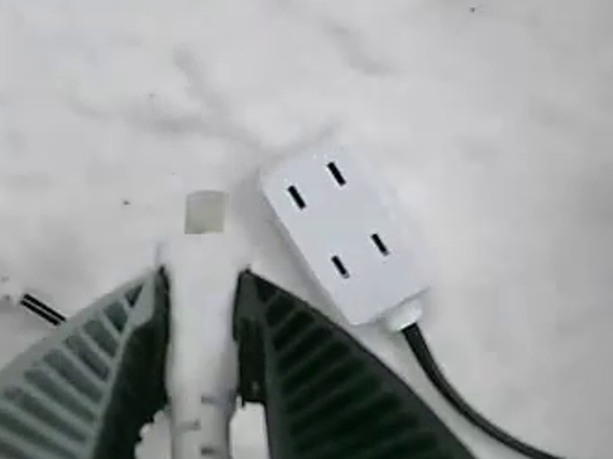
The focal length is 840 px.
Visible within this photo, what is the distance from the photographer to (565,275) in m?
0.24

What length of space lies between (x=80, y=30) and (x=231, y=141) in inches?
1.98

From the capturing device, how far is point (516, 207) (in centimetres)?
23.6

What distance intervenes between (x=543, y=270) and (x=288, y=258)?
0.227ft

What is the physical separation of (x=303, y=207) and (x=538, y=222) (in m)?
0.06

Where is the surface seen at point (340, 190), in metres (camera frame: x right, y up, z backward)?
(0.009, 0.010, -0.228)

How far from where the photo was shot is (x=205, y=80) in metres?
0.22

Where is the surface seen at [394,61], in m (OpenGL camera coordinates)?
(0.023, 0.045, -0.223)

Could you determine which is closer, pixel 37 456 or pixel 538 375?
pixel 37 456

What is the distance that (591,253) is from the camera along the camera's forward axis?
0.785ft

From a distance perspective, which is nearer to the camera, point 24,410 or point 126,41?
point 24,410

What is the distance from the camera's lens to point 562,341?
24.7 centimetres

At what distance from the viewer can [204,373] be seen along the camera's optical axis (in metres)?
0.12

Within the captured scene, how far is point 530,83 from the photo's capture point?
0.743 feet

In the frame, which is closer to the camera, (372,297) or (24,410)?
(24,410)

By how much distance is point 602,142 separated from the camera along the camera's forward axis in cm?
23.1

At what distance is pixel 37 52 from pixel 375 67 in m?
0.09
